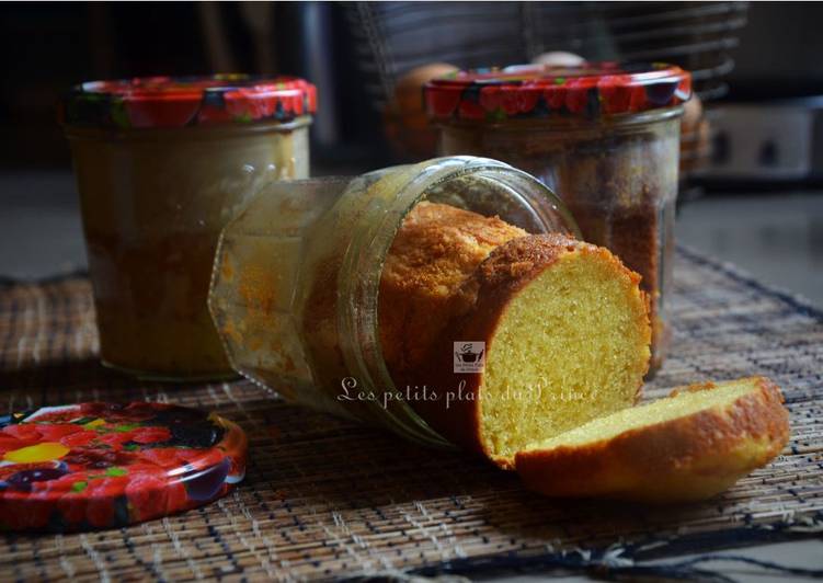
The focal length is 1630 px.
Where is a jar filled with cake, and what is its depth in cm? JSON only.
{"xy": [430, 305], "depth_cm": 45.9}
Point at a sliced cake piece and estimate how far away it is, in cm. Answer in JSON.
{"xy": [664, 445], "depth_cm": 41.8}
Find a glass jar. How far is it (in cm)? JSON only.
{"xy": [338, 278], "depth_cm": 46.7}
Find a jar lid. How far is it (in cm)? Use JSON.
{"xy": [556, 91], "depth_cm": 49.7}
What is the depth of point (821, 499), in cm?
43.6
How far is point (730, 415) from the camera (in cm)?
41.9
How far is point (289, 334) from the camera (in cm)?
49.0
